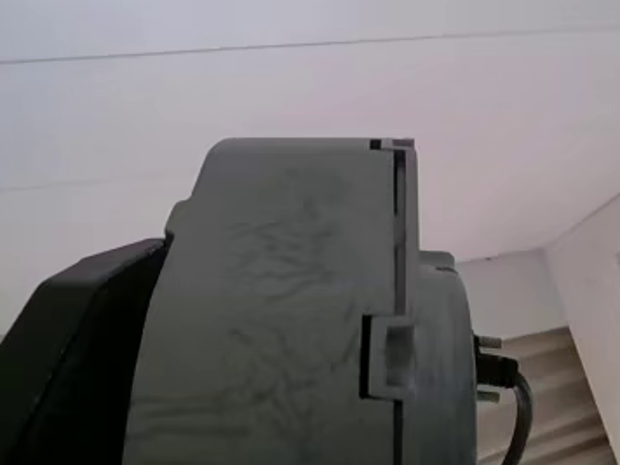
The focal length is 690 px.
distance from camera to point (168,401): 7.3 centimeters
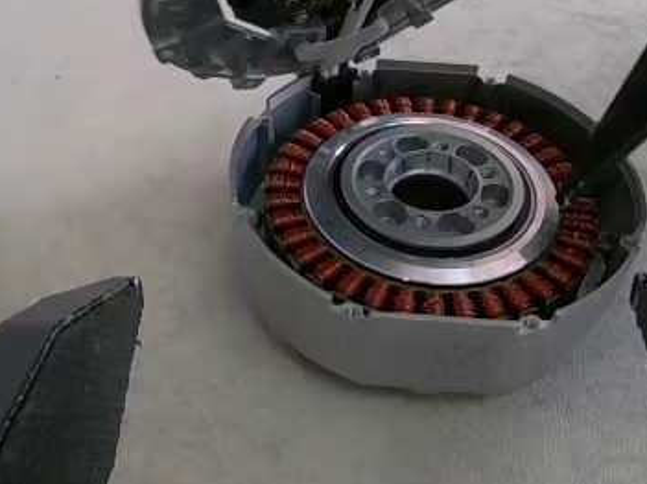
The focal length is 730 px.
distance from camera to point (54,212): 16.1 centimeters
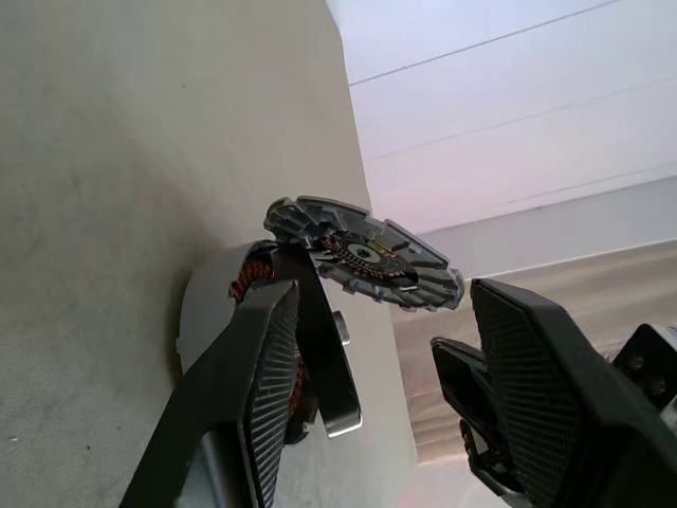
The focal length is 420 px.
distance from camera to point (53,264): 11.3 centimeters
